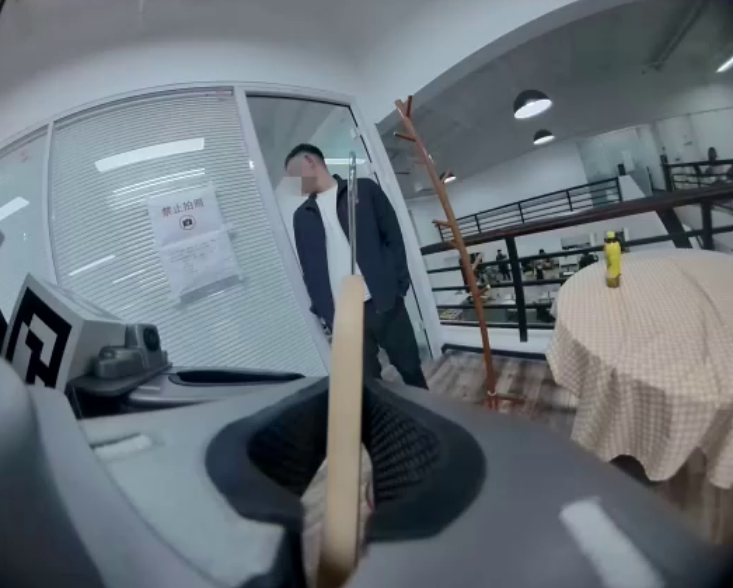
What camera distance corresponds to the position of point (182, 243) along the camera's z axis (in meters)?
0.747

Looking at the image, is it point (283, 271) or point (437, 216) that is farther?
point (437, 216)

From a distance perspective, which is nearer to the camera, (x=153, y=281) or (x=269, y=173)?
(x=153, y=281)

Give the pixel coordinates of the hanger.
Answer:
(344, 479)

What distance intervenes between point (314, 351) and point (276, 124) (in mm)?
1480

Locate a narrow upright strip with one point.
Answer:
(346,395)

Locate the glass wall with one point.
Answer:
[184,324]

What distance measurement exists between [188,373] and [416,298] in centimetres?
181.3

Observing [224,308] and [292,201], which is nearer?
[224,308]

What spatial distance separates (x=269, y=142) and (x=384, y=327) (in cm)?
129.2

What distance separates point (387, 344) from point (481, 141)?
7327 millimetres

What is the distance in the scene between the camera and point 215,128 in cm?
77.8

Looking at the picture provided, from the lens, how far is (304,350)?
1.191 m

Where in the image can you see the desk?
(680,316)

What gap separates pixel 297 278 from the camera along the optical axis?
3.774 feet

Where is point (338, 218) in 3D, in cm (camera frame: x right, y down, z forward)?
(-13.3, -36.2, 96.8)

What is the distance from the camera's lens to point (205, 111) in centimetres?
72.5

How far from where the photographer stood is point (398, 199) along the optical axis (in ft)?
5.401

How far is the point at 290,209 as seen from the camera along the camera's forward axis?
1.142 meters

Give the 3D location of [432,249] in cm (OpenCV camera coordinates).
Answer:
(59.6, -39.6, 184.6)

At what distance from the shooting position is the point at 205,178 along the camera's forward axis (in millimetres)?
787
